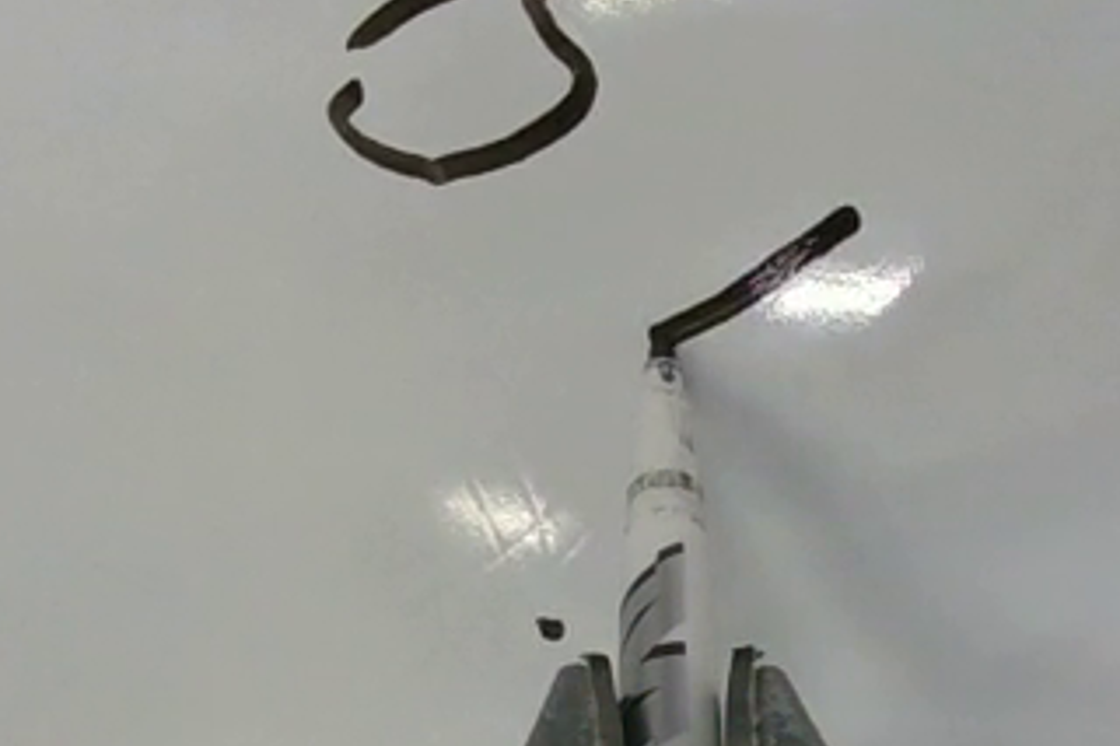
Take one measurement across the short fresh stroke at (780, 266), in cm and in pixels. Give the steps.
Actual size ≈ 3.1 cm
Edge pixels: (649, 352), (860, 214)
Apparent size = sqrt((860 - 649)^2 + (352 - 214)^2) = 252 px
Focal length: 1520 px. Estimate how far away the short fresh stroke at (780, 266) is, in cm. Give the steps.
Distance = focal length * actual size / apparent size = 1520 * 3.1 / 252 = 18.7 cm
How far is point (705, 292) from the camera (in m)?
0.18
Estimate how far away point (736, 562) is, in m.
0.19
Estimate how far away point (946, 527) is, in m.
0.18
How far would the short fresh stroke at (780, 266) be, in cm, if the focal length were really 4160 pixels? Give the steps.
Distance = focal length * actual size / apparent size = 4160 * 3.1 / 252 = 51.2 cm
